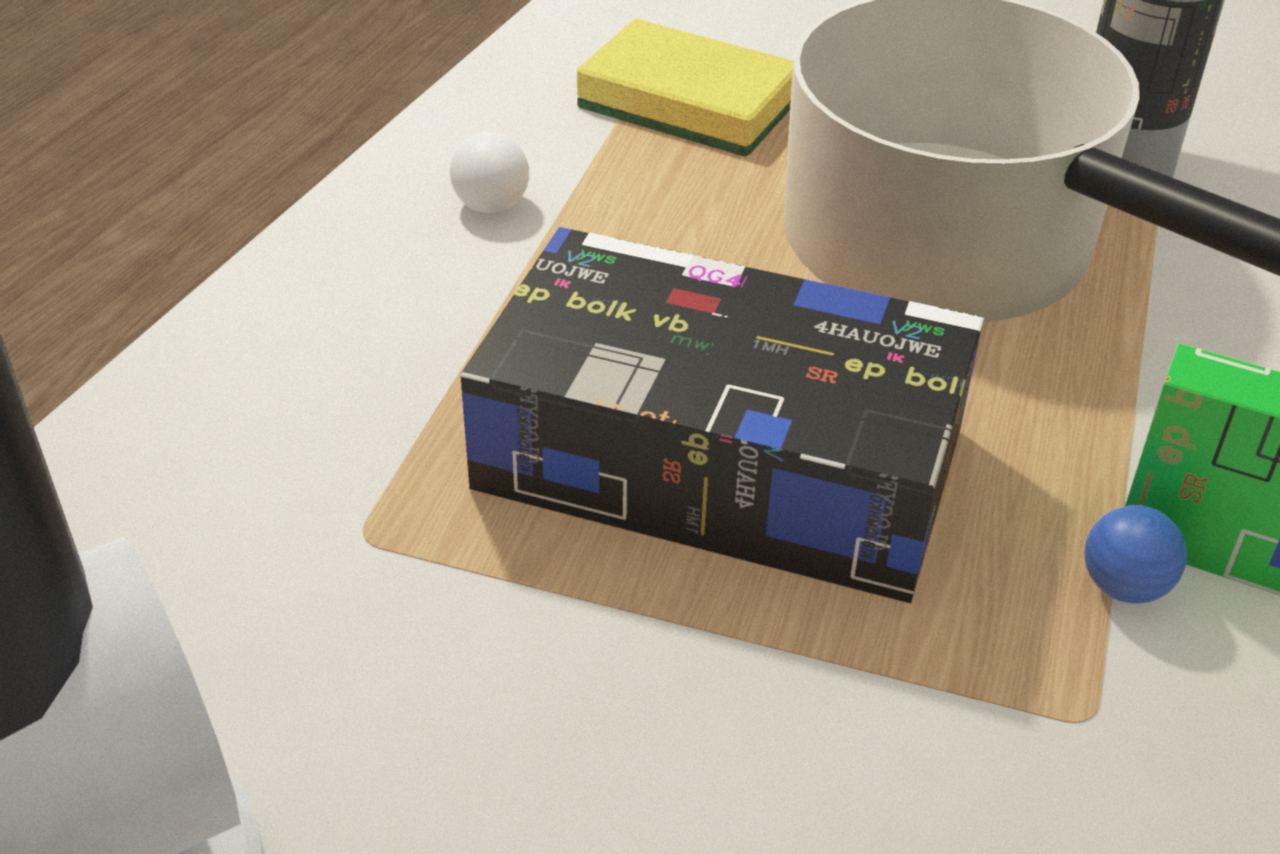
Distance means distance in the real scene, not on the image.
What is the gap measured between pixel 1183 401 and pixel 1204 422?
0.012 meters

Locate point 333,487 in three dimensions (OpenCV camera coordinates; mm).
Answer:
(-135, 27, 683)

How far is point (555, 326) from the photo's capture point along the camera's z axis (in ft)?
2.167

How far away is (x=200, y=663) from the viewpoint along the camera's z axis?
60.9 cm

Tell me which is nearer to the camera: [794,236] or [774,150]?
[794,236]

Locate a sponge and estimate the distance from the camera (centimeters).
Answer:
(687, 86), 89.2 centimeters

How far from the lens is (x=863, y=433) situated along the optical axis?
61.4 cm

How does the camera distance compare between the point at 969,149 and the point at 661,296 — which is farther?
the point at 969,149

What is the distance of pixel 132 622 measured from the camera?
0.435m

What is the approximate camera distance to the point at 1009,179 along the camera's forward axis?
718mm

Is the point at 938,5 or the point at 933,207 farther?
the point at 938,5

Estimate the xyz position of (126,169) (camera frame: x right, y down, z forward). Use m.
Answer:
(-0.802, -0.402, 2.427)

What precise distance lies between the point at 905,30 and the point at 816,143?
0.431 ft

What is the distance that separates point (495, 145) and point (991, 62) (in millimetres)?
276

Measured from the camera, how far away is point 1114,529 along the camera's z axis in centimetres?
62.1

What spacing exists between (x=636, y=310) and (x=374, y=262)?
19.7cm

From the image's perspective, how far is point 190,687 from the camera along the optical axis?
0.433 m

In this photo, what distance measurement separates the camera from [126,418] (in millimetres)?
714
